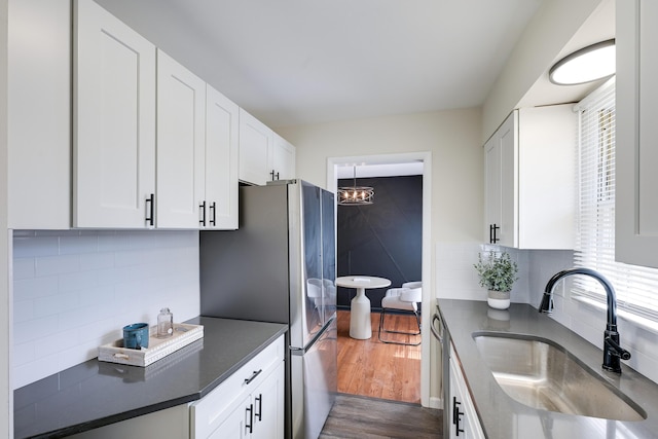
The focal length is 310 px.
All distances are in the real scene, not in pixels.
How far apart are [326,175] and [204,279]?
138 centimetres

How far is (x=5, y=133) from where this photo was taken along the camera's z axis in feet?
2.01

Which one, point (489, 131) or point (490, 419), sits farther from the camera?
point (489, 131)

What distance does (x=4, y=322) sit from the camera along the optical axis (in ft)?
2.06

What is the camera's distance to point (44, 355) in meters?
1.20

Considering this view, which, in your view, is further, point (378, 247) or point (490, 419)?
point (378, 247)

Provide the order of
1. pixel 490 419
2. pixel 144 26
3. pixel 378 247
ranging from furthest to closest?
1. pixel 378 247
2. pixel 144 26
3. pixel 490 419

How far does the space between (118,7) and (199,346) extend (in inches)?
63.2

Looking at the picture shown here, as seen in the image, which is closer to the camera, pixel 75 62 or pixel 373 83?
pixel 75 62

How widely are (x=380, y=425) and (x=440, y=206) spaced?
5.73 feet

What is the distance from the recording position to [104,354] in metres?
1.36

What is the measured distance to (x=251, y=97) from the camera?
2.32 meters

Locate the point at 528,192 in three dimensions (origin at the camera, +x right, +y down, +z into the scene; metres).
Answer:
(1.09, -0.15, 1.68)

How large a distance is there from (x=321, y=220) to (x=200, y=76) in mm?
1252

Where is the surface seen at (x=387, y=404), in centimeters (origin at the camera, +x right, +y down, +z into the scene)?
(48, 153, 254)

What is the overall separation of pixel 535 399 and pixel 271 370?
1.33m

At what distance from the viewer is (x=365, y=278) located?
4.49 meters

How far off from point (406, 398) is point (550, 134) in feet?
7.50

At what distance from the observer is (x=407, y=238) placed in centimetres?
530

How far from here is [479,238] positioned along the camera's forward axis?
2488mm

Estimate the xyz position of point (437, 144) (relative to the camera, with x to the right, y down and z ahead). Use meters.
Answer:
(0.91, -0.63, 2.58)

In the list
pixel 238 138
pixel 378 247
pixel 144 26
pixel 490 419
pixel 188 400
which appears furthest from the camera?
pixel 378 247

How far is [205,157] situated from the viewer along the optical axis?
5.30ft
